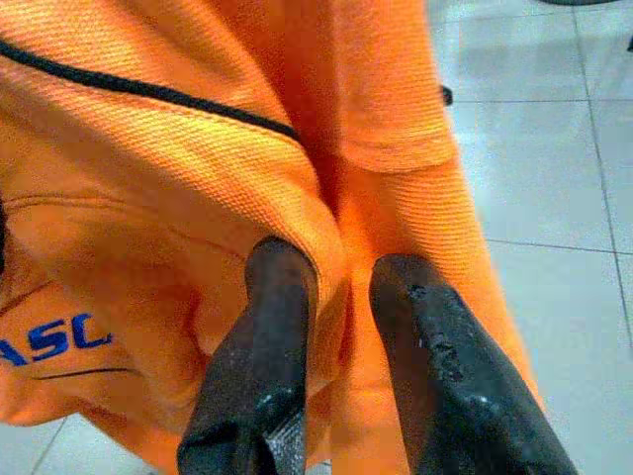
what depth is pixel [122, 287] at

About 0.143 m.

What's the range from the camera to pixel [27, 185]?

About 0.119 m.

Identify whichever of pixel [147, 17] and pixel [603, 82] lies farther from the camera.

Pixel [603, 82].

